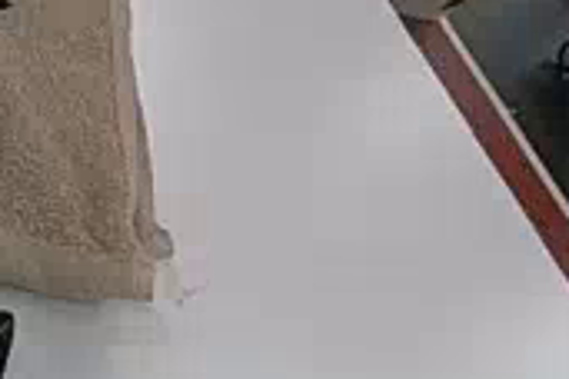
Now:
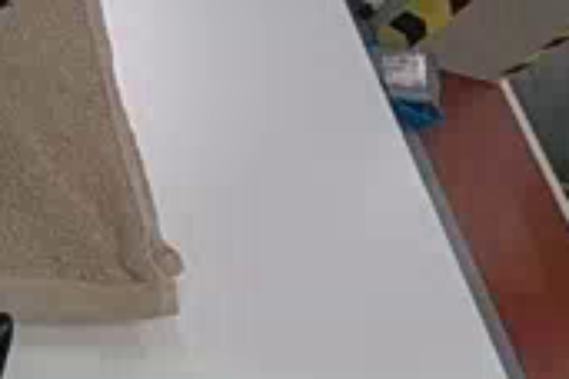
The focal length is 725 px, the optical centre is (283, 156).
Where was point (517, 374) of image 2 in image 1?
hidden
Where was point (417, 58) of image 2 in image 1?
out of view
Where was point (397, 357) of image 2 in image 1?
[410, 159]
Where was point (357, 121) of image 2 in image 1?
out of view
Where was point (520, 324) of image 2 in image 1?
hidden
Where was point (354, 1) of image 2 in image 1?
out of view
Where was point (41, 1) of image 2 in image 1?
out of view
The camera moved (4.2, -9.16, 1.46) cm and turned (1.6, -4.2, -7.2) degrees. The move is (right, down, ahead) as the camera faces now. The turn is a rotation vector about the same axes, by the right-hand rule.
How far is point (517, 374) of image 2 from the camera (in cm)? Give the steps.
Match in image 1: hidden, so can't triangulate
Estimated depth ≈ 203.8 cm
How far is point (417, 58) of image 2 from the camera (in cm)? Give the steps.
Match in image 1: out of view, so can't triangulate
Estimated depth ≈ 228.1 cm
